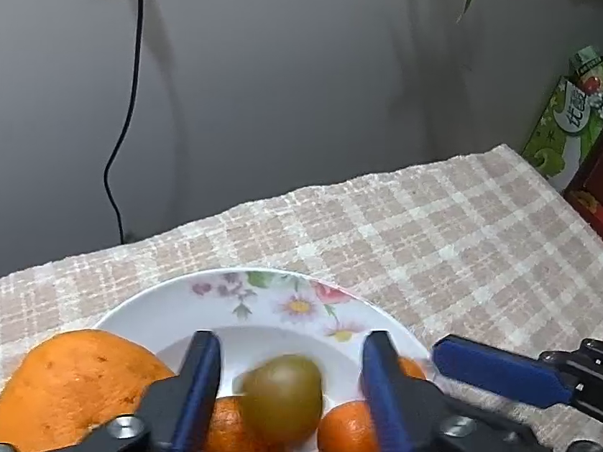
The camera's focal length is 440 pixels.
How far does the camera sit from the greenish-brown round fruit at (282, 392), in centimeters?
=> The greenish-brown round fruit at (282, 392) sits about 14.2 cm away.
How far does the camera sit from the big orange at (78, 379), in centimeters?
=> The big orange at (78, 379) sits about 11.4 cm away.
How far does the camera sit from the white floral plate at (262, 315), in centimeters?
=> The white floral plate at (262, 315) sits about 20.9 cm away.
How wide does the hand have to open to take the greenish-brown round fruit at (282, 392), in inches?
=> About 1.1 in, judging by the image.
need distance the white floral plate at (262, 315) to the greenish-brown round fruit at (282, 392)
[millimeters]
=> That's roughly 69 mm.
